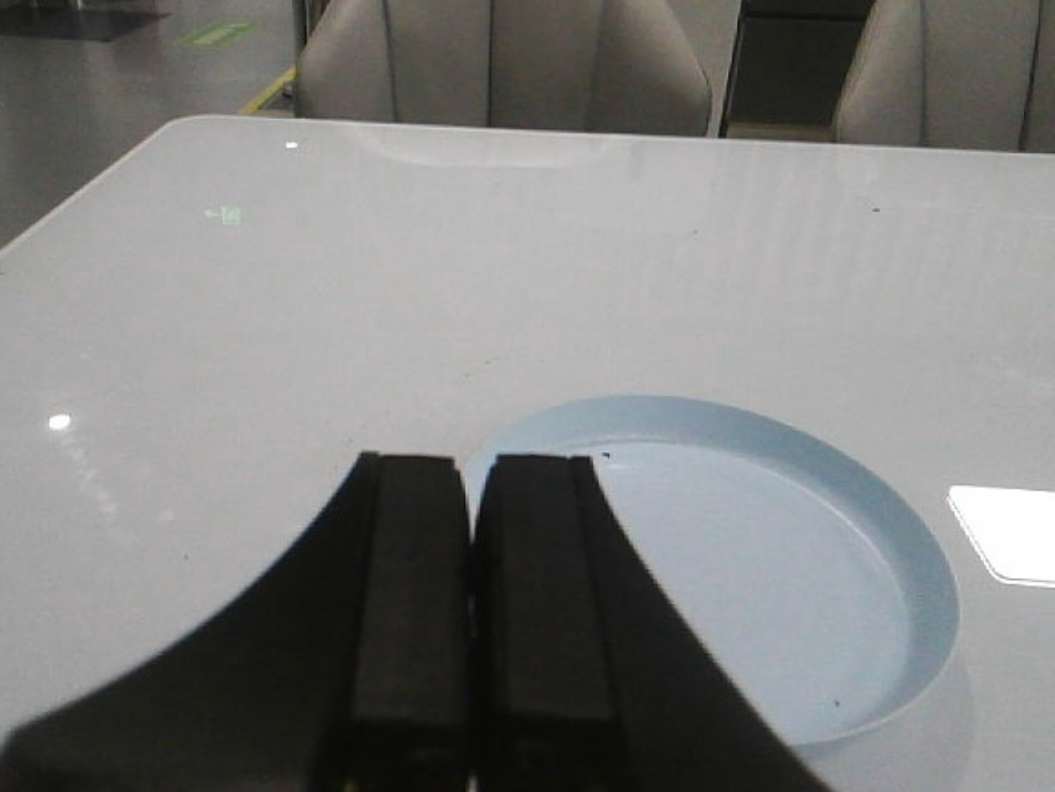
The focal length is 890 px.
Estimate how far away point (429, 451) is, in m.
0.411
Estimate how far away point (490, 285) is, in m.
0.572
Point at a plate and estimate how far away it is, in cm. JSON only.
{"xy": [763, 562], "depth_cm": 35.3}
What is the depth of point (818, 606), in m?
0.334
